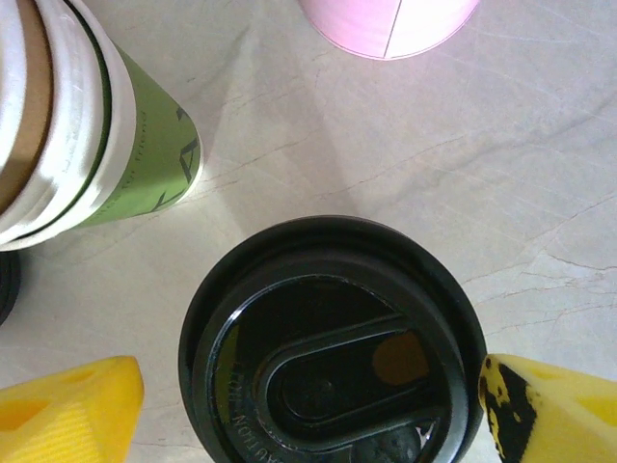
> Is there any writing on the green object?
Yes, there is dark lettering on the green object.
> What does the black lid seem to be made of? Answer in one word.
Plastic
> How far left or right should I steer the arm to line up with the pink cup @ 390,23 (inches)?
1.4 inches right.
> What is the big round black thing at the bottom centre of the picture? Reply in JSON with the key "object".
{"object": "coffee cup lid"}
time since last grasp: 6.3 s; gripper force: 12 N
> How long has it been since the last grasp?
It has been 6.3 s since the last grasp.
